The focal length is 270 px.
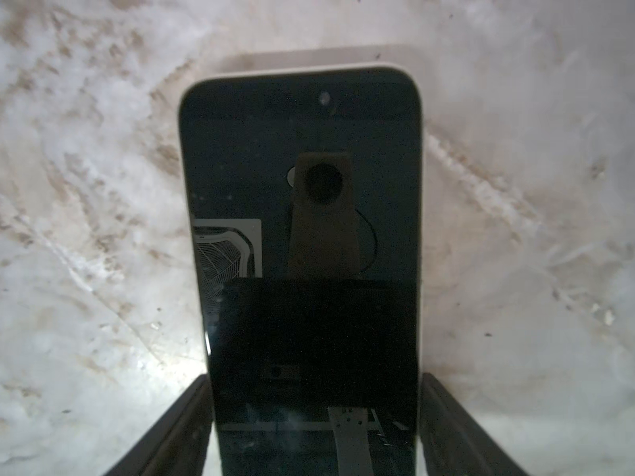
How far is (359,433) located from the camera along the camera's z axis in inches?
3.51

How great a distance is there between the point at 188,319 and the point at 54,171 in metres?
0.07

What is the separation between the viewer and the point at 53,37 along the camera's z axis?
0.09 m

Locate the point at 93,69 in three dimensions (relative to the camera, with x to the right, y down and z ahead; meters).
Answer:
(-0.073, -0.052, 0.087)

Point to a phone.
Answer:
(299, 186)

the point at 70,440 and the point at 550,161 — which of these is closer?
the point at 550,161

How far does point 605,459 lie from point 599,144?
105mm

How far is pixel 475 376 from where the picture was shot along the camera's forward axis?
0.313 ft

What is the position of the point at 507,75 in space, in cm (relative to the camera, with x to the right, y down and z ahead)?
(5.7, -4.6, 8.1)

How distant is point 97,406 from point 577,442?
18.1 cm

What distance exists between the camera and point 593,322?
0.09m

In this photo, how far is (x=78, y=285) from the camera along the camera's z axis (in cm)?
9.8

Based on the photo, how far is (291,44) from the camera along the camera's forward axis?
82 mm

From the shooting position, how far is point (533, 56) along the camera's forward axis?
0.08m

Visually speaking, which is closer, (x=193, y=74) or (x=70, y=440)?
(x=193, y=74)

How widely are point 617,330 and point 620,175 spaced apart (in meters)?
0.05

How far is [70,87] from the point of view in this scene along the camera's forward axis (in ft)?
0.29
